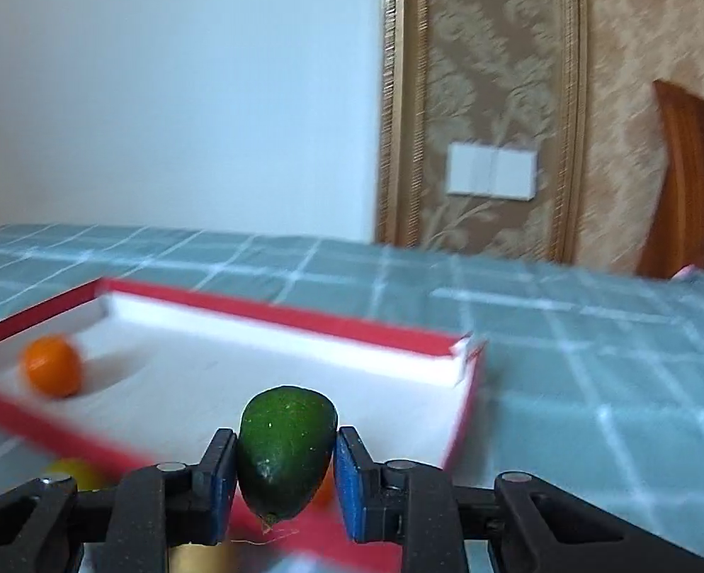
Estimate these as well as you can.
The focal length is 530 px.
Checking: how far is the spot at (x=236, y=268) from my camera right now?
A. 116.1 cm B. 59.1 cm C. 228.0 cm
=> B.
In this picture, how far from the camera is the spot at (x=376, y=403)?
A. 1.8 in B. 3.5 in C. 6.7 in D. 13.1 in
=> D.
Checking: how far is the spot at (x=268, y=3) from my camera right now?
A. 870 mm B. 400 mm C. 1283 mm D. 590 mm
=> A.
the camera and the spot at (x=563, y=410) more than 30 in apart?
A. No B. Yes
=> A.
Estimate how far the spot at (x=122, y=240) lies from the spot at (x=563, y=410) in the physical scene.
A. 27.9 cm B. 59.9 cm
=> B.
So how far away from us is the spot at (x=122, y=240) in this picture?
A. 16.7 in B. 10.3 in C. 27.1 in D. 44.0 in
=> C.
